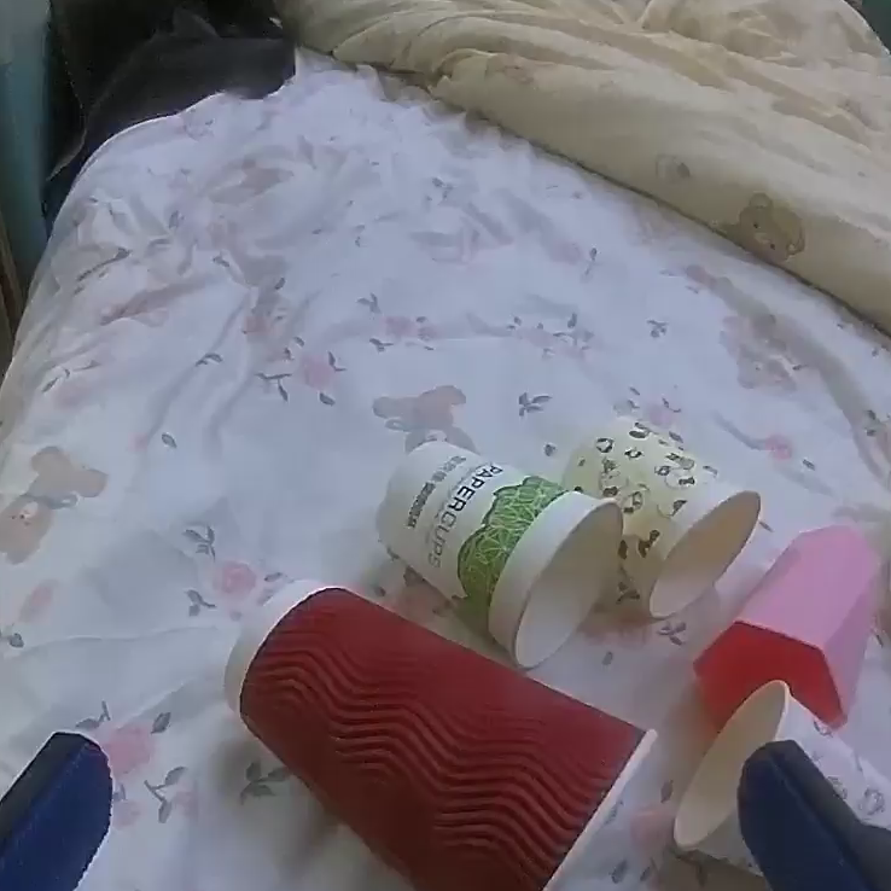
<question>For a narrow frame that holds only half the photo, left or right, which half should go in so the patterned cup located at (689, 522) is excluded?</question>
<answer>Left</answer>
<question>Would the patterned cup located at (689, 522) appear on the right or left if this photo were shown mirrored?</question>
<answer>Left</answer>
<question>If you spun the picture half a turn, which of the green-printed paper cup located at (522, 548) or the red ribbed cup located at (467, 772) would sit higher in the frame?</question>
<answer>The red ribbed cup</answer>
